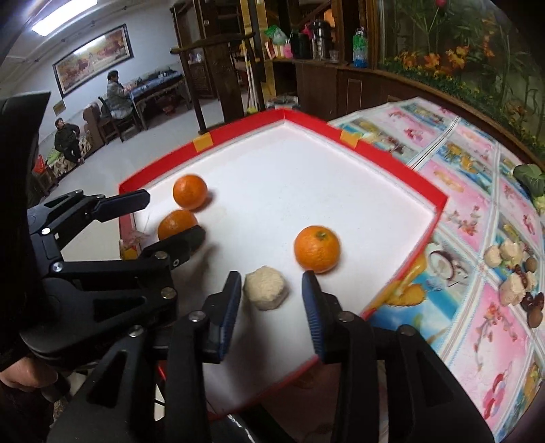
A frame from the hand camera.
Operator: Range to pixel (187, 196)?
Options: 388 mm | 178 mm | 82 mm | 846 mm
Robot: 178 mm
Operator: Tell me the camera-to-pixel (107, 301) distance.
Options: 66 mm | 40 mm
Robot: 66 mm
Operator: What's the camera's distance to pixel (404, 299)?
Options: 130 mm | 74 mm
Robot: 130 mm
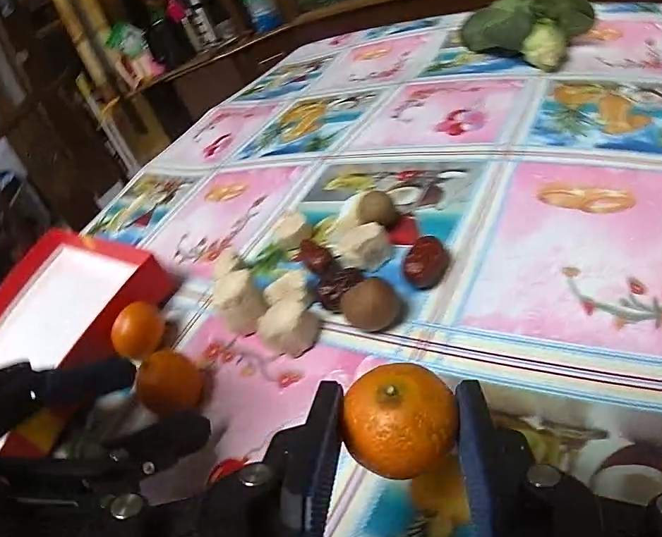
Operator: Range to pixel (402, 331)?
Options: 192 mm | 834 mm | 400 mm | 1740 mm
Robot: 192 mm
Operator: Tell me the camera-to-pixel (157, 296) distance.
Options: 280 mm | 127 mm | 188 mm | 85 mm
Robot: 280 mm
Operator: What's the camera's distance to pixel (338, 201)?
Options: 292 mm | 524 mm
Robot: 292 mm
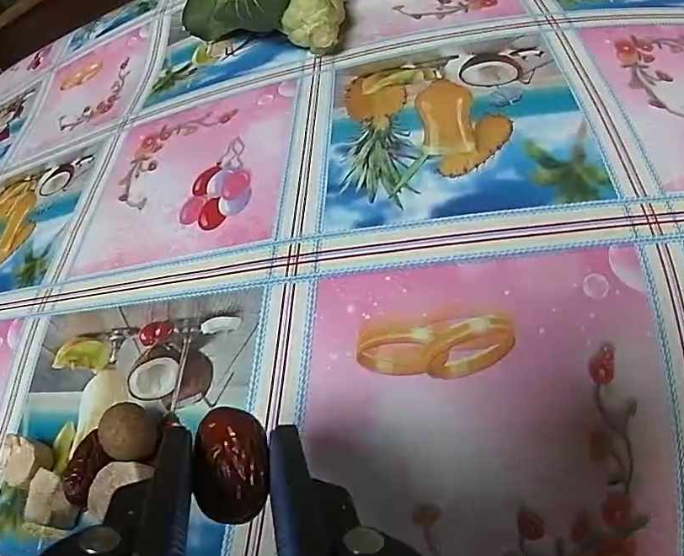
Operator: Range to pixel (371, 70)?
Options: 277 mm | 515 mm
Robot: 277 mm
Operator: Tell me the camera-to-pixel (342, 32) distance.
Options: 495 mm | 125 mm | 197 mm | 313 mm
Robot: 313 mm
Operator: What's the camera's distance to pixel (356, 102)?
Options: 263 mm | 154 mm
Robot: 263 mm
